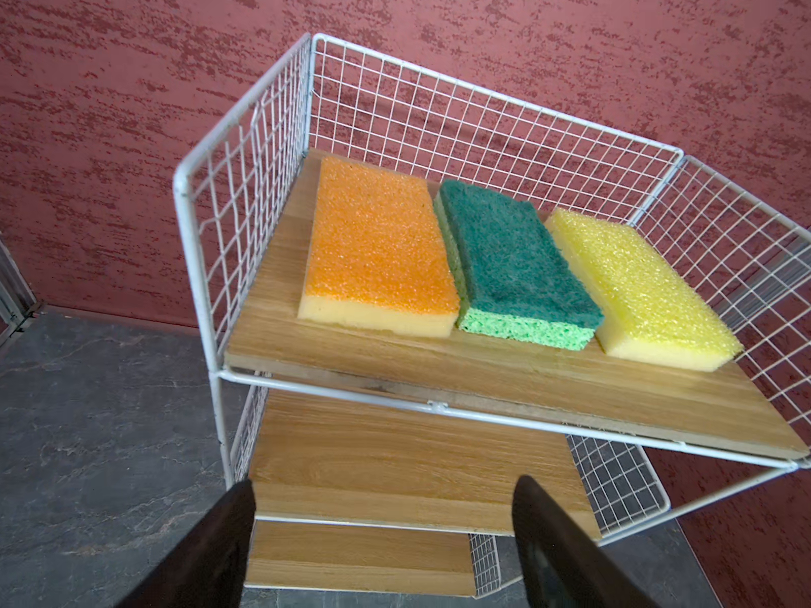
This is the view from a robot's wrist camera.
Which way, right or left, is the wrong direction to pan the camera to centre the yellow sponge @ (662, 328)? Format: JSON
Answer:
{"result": "left"}
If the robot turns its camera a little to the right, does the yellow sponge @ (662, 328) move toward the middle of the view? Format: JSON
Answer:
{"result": "yes"}
